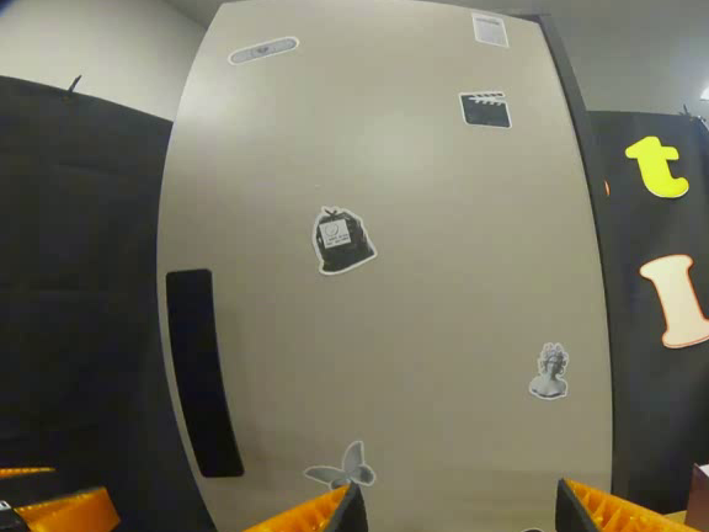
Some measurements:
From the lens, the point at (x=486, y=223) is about 10.1 inches away.
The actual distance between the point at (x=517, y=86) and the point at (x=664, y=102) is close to 66.3 inches.
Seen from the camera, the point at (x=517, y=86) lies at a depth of 11.3 inches.
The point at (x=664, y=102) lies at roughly 48.5 inches from the camera.
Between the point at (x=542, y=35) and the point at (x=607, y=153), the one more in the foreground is the point at (x=542, y=35).
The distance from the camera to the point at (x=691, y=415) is 23.2 inches.
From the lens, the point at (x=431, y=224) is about 9.8 inches away.
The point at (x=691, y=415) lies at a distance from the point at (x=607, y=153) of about 38.9 inches.
